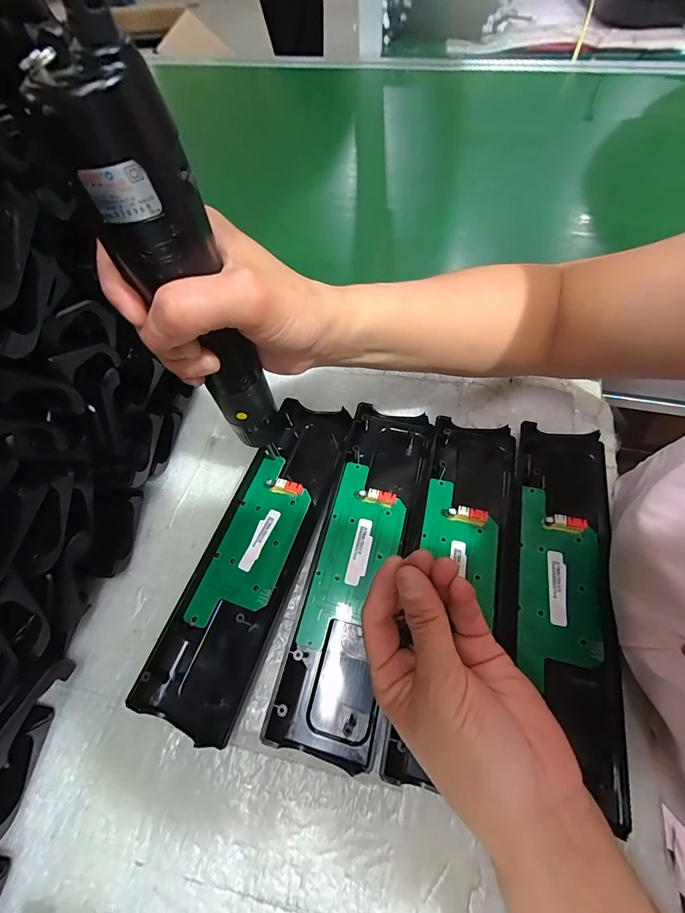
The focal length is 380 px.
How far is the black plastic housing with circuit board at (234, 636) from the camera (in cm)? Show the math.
Endpoints: (343, 410), (174, 727)
Real size ≈ 27.5 cm
Size in pixels = √((343 − 174)² + (727 − 410)²) = 359 px
Distance from the camera = focal length × real size / size in pixels = 380 × 27.5 / 359 = 29.1 cm
